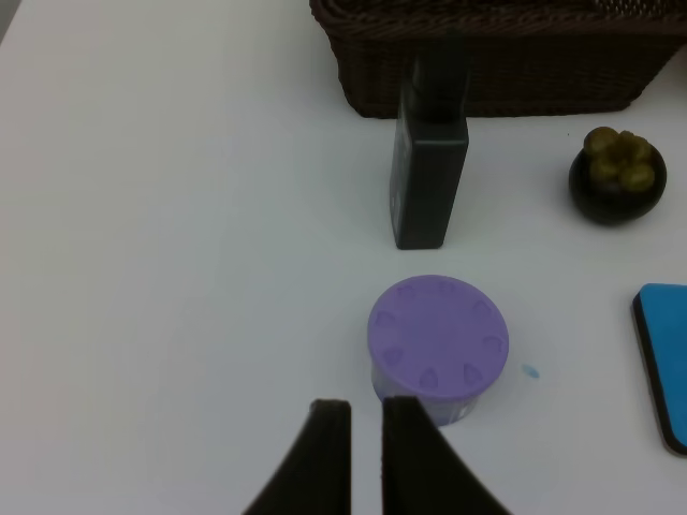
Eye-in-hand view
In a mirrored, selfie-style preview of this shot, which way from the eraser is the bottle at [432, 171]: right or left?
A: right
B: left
A
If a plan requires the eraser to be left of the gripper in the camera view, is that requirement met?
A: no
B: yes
A
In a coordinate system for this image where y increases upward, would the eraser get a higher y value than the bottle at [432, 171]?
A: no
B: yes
A
